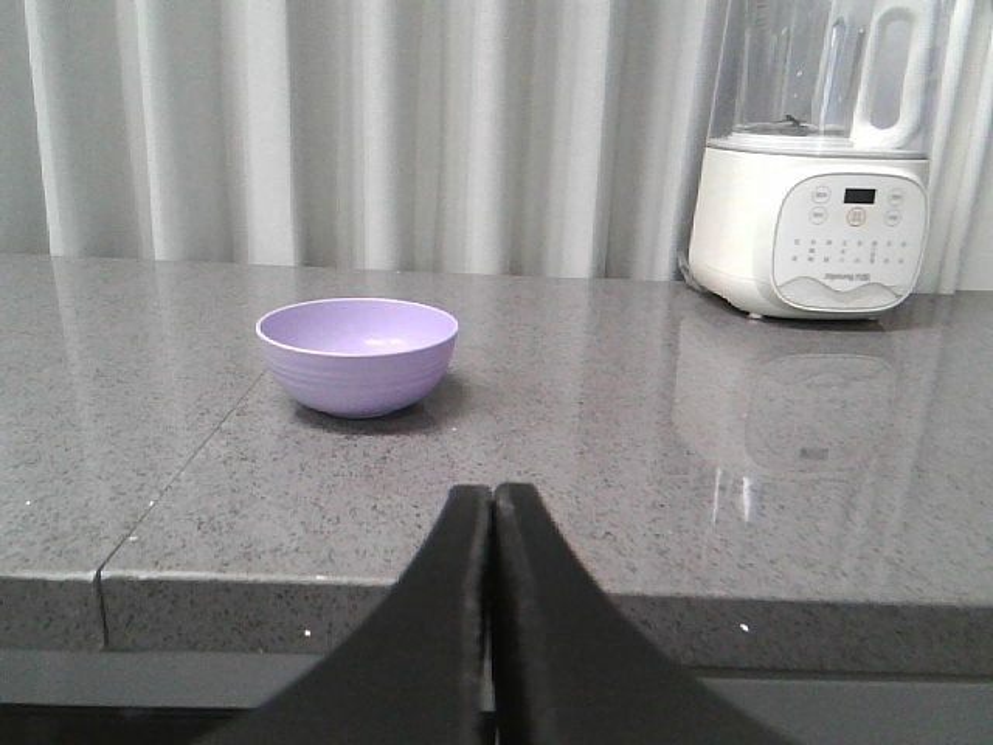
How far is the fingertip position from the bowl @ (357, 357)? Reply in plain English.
From the fingertips, the distance to the bowl @ (357, 357) comes to 353 mm.
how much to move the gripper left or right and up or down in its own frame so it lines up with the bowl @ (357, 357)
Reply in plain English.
The in-plane displacement from the gripper axis to the bowl @ (357, 357) amounts to 80 mm to the left and 101 mm down.
